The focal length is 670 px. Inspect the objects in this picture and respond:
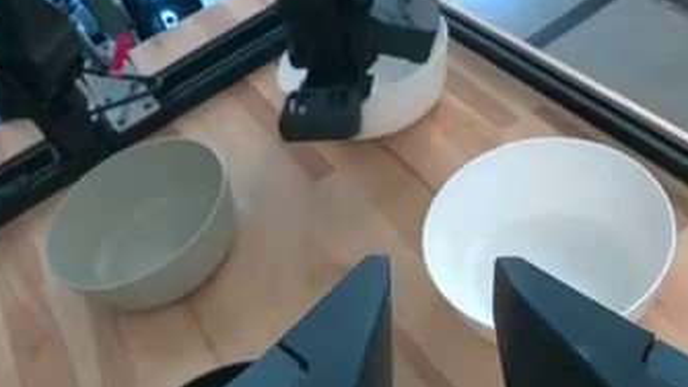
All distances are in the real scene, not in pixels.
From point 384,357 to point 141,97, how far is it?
703mm

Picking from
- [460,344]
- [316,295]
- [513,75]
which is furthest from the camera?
[513,75]

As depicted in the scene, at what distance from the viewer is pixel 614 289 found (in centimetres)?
44.8

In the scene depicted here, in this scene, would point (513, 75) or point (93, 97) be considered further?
point (93, 97)

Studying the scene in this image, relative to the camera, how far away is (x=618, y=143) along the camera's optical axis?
0.531 meters

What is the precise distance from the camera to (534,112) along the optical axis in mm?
582

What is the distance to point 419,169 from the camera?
1.900 ft

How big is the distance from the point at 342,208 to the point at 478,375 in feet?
0.642

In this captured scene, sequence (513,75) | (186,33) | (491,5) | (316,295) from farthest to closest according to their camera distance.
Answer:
1. (491,5)
2. (186,33)
3. (513,75)
4. (316,295)

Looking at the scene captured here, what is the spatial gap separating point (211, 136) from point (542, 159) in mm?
360

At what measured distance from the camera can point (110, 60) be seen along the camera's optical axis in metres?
0.803

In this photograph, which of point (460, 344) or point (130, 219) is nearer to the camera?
point (460, 344)

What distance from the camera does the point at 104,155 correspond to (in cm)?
71.9

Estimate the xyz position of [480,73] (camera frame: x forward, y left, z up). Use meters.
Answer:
(0.640, -0.133, 0.117)

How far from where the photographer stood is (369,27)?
48.0cm

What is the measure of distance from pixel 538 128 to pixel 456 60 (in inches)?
5.28

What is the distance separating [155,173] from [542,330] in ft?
1.902

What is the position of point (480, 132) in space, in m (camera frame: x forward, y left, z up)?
(0.586, -0.122, 0.054)

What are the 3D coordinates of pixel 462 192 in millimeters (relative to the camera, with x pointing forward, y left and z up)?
(477, -85, 1)

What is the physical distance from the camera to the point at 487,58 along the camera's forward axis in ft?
2.123

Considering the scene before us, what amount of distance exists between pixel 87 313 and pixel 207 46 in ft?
1.114

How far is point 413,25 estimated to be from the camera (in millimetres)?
476

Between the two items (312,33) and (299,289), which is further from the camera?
(299,289)
